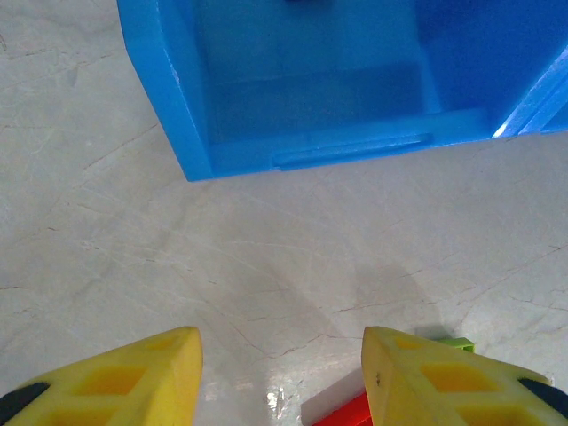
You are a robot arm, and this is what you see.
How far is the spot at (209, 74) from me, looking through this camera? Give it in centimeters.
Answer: ~20.0 centimeters
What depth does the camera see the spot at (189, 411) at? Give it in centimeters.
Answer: ~8.3 centimeters
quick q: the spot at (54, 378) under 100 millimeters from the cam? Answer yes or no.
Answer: yes
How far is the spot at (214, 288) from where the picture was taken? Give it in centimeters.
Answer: ~21.3 centimeters
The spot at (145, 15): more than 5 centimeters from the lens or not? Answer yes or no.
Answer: yes
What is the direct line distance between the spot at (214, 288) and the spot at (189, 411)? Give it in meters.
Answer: ~0.131 meters
